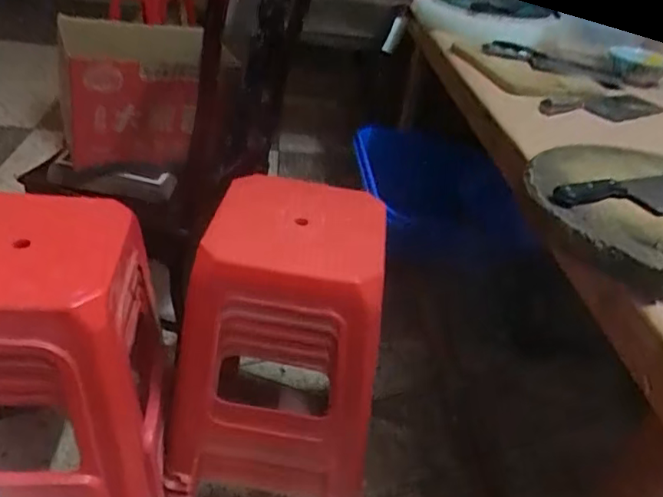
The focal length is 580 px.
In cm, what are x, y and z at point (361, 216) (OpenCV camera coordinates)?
(4.6, -4.9, 89.0)

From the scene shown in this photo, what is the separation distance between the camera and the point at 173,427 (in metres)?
0.939

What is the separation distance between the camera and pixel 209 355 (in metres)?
0.892

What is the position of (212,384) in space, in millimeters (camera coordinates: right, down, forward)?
(-190, 217, 921)

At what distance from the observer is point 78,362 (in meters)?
0.744

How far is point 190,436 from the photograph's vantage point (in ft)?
3.116

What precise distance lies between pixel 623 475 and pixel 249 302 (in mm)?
745

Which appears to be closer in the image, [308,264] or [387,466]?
[308,264]

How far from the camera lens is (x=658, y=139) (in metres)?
1.242

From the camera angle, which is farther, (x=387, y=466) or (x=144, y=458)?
(x=387, y=466)

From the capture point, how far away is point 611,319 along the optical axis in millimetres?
672

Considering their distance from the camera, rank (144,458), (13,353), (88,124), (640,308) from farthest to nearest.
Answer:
(88,124) → (144,458) → (13,353) → (640,308)

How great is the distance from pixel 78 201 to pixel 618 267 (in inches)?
28.57

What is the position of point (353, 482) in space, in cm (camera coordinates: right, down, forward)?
(3.7, 40.0, 99.5)

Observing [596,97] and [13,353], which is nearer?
[13,353]

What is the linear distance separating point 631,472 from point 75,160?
45.95 inches

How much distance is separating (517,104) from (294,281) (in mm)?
610

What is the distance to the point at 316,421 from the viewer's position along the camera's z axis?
37.42 inches

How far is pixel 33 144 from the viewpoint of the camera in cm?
184.6

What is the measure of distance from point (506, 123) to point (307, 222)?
0.495 metres

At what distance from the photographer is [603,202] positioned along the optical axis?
0.744m

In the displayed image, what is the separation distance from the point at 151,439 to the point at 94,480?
0.096 metres

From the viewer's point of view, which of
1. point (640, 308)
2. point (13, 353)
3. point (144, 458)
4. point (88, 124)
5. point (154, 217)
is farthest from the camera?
point (154, 217)
